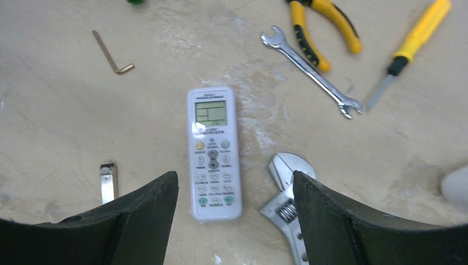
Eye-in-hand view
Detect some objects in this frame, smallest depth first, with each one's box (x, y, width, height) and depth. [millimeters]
1. white remote control: [187, 87, 55, 135]; 230 mm
2. silver nail clipper: [260, 152, 57, 113]; 235 mm
3. yellow screwdriver: [366, 0, 85, 110]; 246 mm
4. yellow pliers: [286, 0, 76, 72]; 251 mm
5. silver open-end wrench: [260, 25, 102, 94]; 261 mm

